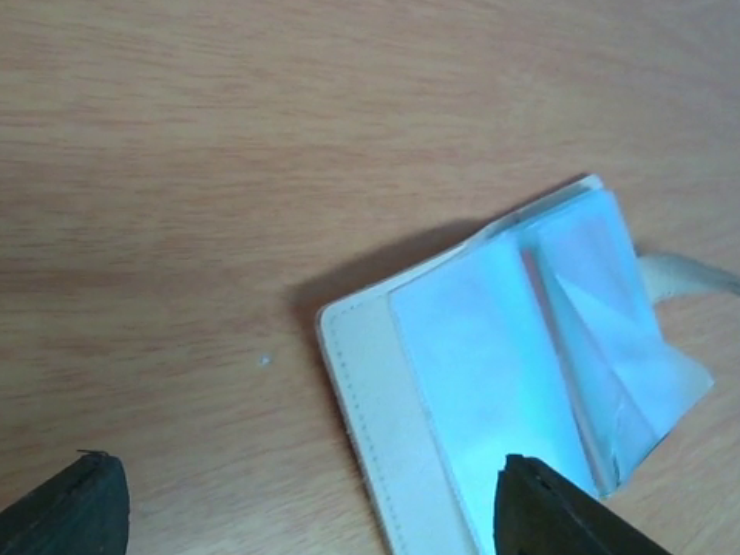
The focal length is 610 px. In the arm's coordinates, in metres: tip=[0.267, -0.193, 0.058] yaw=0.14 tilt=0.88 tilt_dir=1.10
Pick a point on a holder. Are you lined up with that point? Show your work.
Holder: pixel (498, 391)
Where the gripper would land if it went straight down: (184, 467)
Error right in the image ≈ 0.092 m
Error up in the image ≈ 0.020 m
Image right, in the arm's axes = (cos(yaw), sin(yaw)) = (cos(0.14), sin(0.14)) = (0.990, 0.140)
Image up, in the arm's axes = (-sin(yaw), cos(yaw)) = (-0.140, 0.990)
Move = error right · image right + error up · image up = 0.092 · (0.990, 0.140) + 0.020 · (-0.140, 0.990) = (0.088, 0.033) m
Goal = tip + move = (0.267, -0.193) + (0.088, 0.033) = (0.355, -0.160) m
Distance to move = √(0.088² + 0.033²) = 0.094 m
Lined up (within 0.02 m)? 0.094 ≥ 0.02, so no
